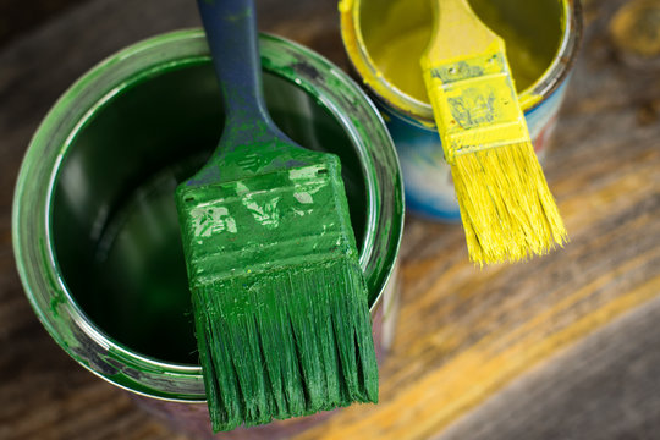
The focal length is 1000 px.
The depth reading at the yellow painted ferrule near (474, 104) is 313 millimetres.
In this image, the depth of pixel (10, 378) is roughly 390 millimetres.
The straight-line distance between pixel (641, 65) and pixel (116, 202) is 222 millimetres.
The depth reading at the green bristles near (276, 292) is 289 millimetres.
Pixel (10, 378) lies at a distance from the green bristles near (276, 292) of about 154 millimetres.
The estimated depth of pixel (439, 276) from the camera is 405 millimetres.
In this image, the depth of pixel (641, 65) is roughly 417 millimetres.
